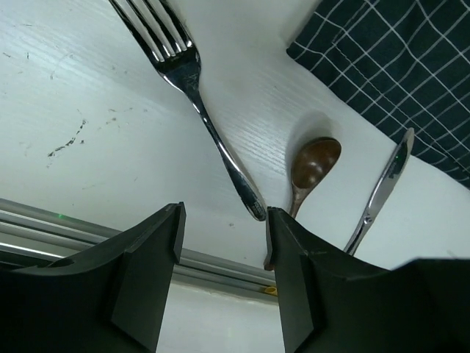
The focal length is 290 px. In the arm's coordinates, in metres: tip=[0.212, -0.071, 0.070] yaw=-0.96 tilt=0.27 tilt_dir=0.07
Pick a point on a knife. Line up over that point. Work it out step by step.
Knife: at (382, 187)
Where the gripper would land: (213, 146)
Error right in the picture: about 0.141 m
Error up in the picture: about -0.049 m
Picture right, in the arm's axes = (cos(yaw), sin(yaw)) = (cos(-0.96), sin(-0.96)) = (0.574, -0.819)
Picture up, in the arm's axes = (-sin(yaw), cos(yaw)) = (0.819, 0.574)
Move = error right * picture right + error up * picture up = 0.141 * (0.574, -0.819) + (-0.049) * (0.819, 0.574) = (0.041, -0.144) m
Target = tip + move = (0.212, -0.071) + (0.041, -0.144) = (0.253, -0.215) m
Distance to move = sqrt(0.041^2 + (-0.144)^2) = 0.150 m
Lined up already (within 0.02 m)? 0.150 >= 0.02, so no
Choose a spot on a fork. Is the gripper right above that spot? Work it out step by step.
Fork: at (209, 125)
Where the gripper would land: (213, 146)
Error right in the picture: about -0.002 m
Error up in the picture: about 0.018 m
Picture right, in the arm's axes = (cos(yaw), sin(yaw)) = (cos(-0.96), sin(-0.96)) = (0.574, -0.819)
Picture up, in the arm's axes = (-sin(yaw), cos(yaw)) = (0.819, 0.574)
Move = error right * picture right + error up * picture up = -0.002 * (0.574, -0.819) + 0.018 * (0.819, 0.574) = (0.014, 0.012) m
Target = tip + move = (0.212, -0.071) + (0.014, 0.012) = (0.226, -0.059) m
Distance to move = sqrt(0.014^2 + 0.012^2) = 0.018 m
Lined up (within 0.02 m)? 0.018 < 0.02, so yes
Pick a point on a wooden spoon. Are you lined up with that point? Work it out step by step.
Wooden spoon: at (314, 162)
Where the gripper would land: (213, 146)
Error right in the picture: about 0.068 m
Error up in the picture: about -0.009 m
Picture right, in the arm's axes = (cos(yaw), sin(yaw)) = (cos(-0.96), sin(-0.96)) = (0.574, -0.819)
Picture up, in the arm's axes = (-sin(yaw), cos(yaw)) = (0.819, 0.574)
Move = error right * picture right + error up * picture up = 0.068 * (0.574, -0.819) + (-0.009) * (0.819, 0.574) = (0.032, -0.061) m
Target = tip + move = (0.212, -0.071) + (0.032, -0.061) = (0.244, -0.132) m
Distance to move = sqrt(0.032^2 + (-0.061)^2) = 0.069 m
Lined up (within 0.02 m)? 0.069 >= 0.02, so no
